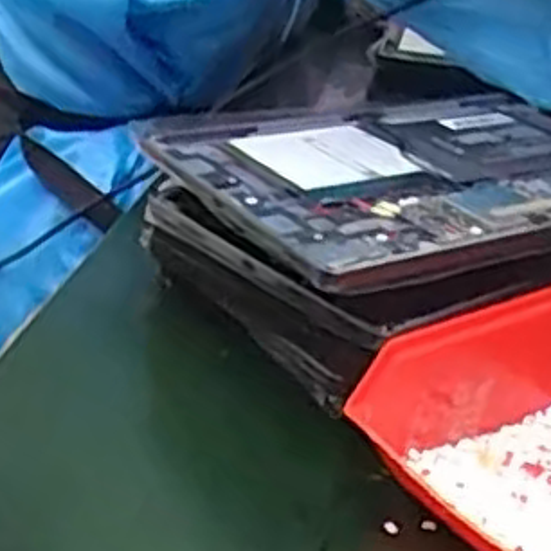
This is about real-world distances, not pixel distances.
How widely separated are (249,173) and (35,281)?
393 millimetres

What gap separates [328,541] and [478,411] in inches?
4.16

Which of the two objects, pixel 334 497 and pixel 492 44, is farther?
pixel 492 44

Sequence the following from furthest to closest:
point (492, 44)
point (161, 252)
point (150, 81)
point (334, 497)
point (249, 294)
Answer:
point (150, 81) > point (492, 44) > point (161, 252) > point (249, 294) > point (334, 497)

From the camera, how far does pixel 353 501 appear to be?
0.40m

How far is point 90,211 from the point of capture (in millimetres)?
790

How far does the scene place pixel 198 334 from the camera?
0.51 meters

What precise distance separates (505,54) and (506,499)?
29.8 centimetres

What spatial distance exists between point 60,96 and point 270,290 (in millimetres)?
439

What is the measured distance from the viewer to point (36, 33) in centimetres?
79.6

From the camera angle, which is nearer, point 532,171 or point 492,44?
point 532,171

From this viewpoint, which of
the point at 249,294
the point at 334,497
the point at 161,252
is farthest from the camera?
the point at 161,252

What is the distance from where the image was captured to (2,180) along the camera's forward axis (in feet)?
2.74

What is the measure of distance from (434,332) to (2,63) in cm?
54.5

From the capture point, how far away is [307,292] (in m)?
0.42

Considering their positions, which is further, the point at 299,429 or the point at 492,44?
the point at 492,44

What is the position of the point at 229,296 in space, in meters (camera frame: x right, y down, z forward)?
(-0.020, 0.009, 0.472)

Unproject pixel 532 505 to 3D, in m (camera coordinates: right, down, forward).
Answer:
(0.098, 0.088, 0.394)

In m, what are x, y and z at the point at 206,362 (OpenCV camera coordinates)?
(-0.032, 0.041, 0.496)

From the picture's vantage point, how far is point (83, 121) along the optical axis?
814mm

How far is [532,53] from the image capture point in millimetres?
582

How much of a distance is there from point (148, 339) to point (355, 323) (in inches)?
6.23

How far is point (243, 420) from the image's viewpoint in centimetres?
45.6
